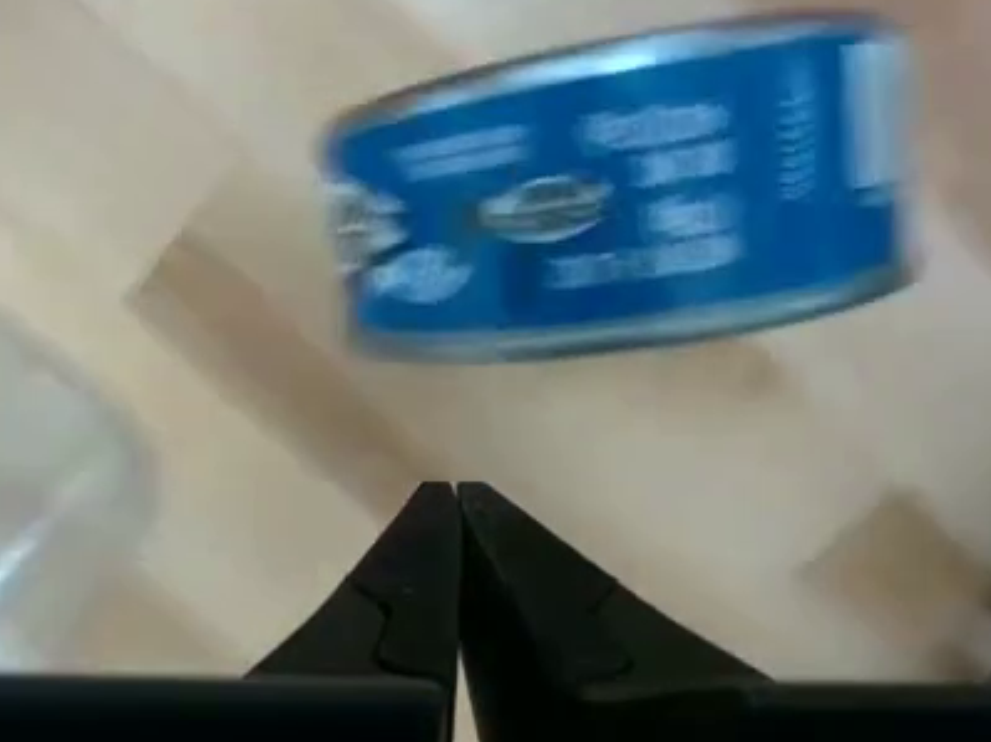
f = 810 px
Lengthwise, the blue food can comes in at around 71mm.
